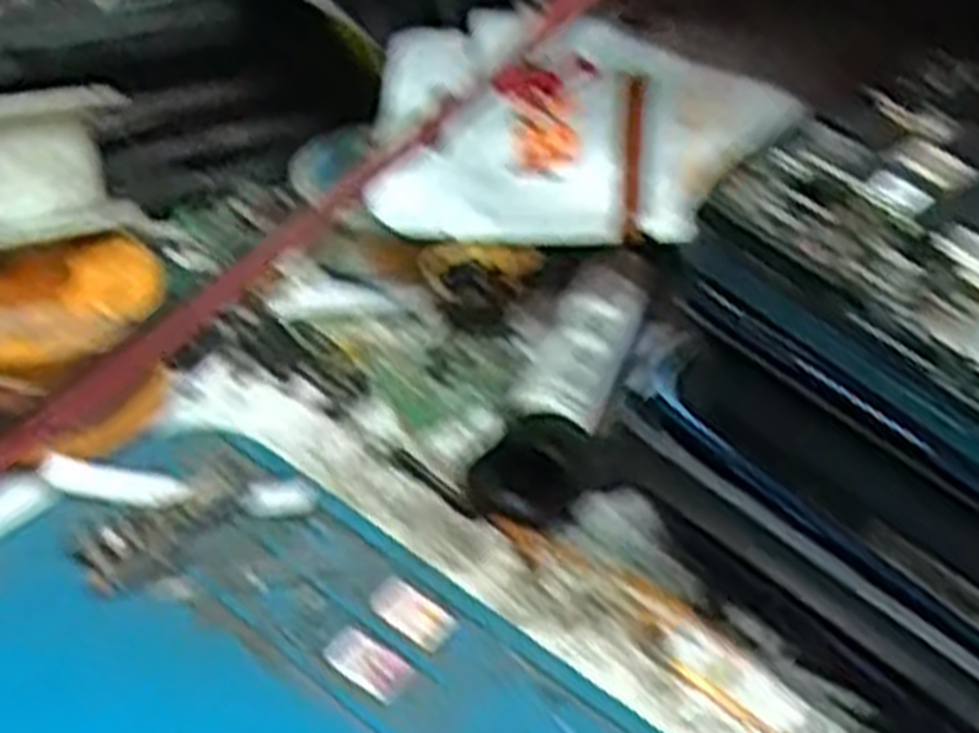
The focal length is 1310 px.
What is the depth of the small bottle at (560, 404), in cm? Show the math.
Opposite edges: (637, 253), (507, 517)
Actual size ≈ 6.2 cm
Apparent size = √((637 - 507)² + (517 - 253)²) = 294 px
Distance = focal length · actual size / apparent size = 1310 · 6.2 / 294 = 27.6 cm
